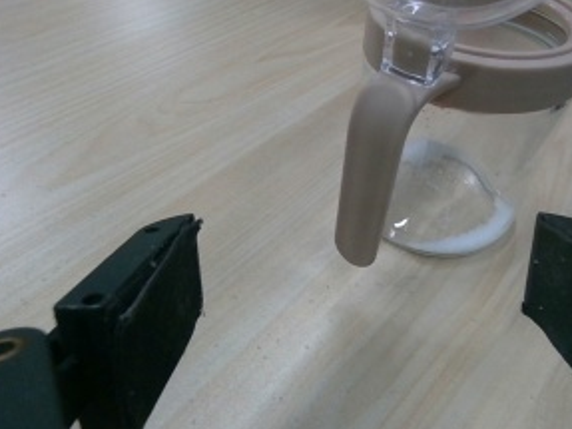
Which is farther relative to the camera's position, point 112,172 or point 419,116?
point 112,172

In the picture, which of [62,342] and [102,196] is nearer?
[62,342]

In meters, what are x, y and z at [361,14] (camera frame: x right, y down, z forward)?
(0.065, -0.171, 0.362)

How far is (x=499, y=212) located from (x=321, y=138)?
0.105m

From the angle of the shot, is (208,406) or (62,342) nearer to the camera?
(62,342)

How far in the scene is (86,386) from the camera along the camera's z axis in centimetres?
7.0

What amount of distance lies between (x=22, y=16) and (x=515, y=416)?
42.1 centimetres

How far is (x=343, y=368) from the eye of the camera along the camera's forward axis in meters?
0.155

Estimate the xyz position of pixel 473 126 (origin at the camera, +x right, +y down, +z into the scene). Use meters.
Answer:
(0.061, -0.029, 0.135)

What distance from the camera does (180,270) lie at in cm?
8.9

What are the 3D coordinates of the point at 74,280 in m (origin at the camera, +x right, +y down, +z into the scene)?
(-0.085, 0.027, 0.185)

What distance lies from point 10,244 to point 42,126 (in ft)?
0.286

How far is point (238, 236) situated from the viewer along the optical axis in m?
0.198

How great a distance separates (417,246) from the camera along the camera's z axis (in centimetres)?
18.4

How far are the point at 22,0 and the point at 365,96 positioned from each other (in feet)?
1.258

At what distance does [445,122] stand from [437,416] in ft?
0.322

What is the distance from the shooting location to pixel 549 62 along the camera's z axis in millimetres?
117

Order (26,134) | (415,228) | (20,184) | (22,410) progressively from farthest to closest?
(26,134) > (20,184) > (415,228) > (22,410)

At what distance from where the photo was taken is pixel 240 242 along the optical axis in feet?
0.644

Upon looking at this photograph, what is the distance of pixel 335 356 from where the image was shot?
0.158m

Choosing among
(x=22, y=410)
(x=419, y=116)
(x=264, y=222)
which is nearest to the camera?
(x=22, y=410)

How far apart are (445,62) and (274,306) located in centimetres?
10.9

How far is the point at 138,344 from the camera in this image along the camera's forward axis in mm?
74
